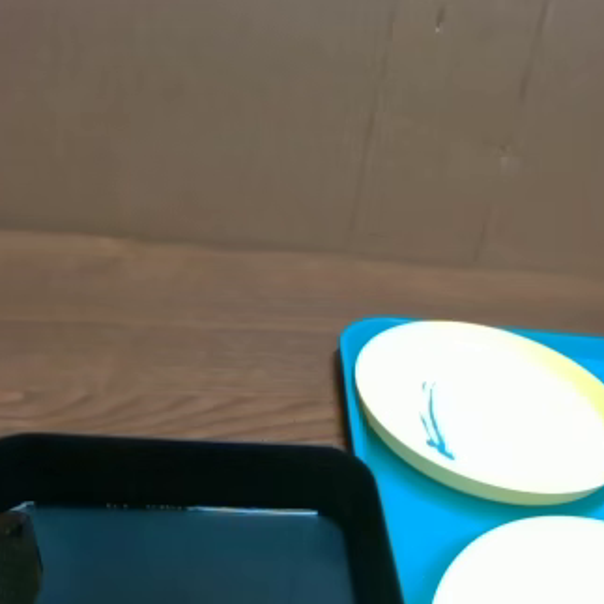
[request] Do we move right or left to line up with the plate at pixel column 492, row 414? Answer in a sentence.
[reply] From the hand's current position, the plate at pixel column 492, row 414 is to the right.
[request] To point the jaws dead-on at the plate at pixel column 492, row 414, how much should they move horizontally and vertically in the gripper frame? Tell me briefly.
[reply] The gripper should go 10.8 centimetres right and 16.4 centimetres down.
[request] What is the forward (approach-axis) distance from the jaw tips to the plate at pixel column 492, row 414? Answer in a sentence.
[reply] The remaining forward travel before the fingers are even with the plate at pixel column 492, row 414 is 28.2 centimetres.
